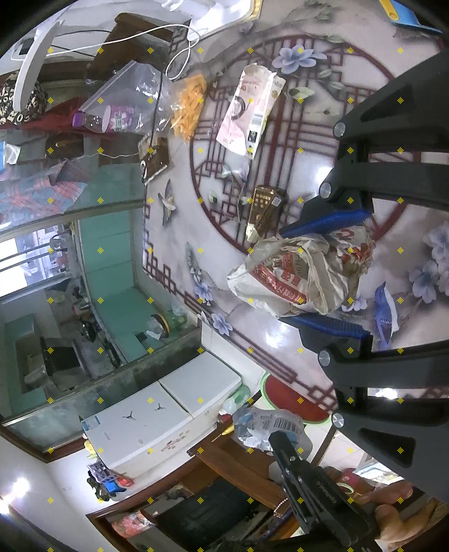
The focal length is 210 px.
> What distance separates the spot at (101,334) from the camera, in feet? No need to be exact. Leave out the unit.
6
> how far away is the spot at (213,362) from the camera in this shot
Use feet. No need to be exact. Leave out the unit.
6
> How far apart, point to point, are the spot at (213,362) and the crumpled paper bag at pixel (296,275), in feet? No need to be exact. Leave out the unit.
6
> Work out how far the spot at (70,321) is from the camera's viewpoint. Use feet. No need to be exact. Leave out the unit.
8
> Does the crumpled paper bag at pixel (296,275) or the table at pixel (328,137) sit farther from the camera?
table
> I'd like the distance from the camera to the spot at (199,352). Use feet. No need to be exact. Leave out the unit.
7
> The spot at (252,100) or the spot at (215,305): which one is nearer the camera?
spot at (252,100)
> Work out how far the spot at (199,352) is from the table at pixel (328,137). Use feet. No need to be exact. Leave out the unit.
7
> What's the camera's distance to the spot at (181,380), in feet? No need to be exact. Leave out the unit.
5
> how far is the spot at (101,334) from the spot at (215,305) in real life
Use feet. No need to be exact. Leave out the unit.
7
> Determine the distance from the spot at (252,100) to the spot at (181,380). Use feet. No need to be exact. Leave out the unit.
6
